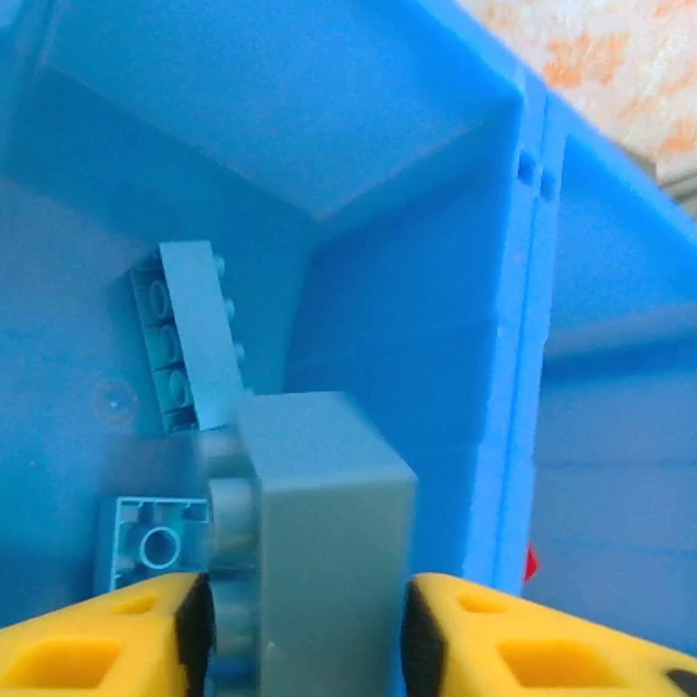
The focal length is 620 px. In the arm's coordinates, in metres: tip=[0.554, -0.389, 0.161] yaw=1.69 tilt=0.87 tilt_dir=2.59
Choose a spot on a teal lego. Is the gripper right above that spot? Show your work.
Teal lego: at (331, 515)
Where the gripper would land: (305, 602)
Offset right in the image ≈ -0.008 m (measured in the arm's xy plane; from this camera angle, the point appears right of the landing spot)
Offset up in the image ≈ 0.014 m
Image right, in the arm's axes = (cos(yaw), sin(yaw)) = (cos(1.69), sin(1.69)) = (-0.119, 0.993)
Image up, in the arm's axes = (-sin(yaw), cos(yaw)) = (-0.993, -0.119)
Move = offset right · image right + offset up · image up = -0.008 · (-0.119, 0.993) + 0.014 · (-0.993, -0.119) = (-0.013, -0.010) m
New position = tip + move = (0.554, -0.389) + (-0.013, -0.010) = (0.541, -0.399) m
Length of the move = √((-0.013)² + (-0.010)²) = 0.016 m
Lined up (within 0.02 m)? 0.016 < 0.02, so yes
